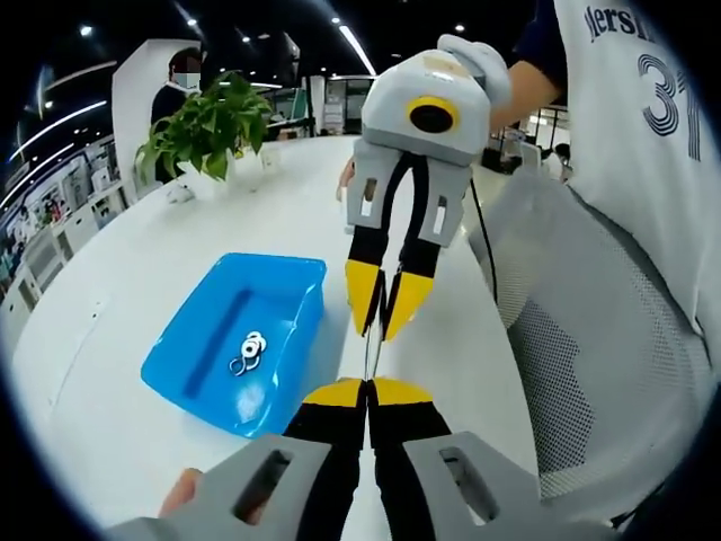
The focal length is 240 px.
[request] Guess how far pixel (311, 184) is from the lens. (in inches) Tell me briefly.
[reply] Roughly 22.7 inches from the viewpoint.
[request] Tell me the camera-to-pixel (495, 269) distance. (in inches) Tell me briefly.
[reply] 12.5 inches or so.
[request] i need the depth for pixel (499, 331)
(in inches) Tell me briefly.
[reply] Pixel (499, 331) sits about 8.7 inches away.
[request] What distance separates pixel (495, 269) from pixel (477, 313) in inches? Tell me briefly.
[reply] Close to 4.5 inches.
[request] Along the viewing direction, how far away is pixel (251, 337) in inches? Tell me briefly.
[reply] Close to 8.1 inches.
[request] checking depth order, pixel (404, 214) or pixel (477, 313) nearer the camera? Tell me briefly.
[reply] Pixel (477, 313), it seems.
